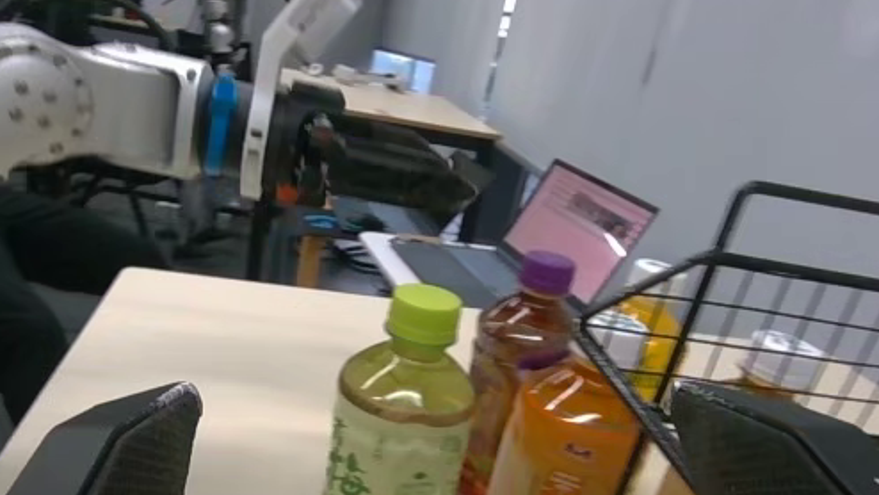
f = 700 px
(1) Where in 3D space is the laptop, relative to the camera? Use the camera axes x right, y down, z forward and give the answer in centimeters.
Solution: (33.6, -22.2, 122.8)
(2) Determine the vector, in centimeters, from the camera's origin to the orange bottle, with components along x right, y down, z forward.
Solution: (8.0, 4.4, 30.6)
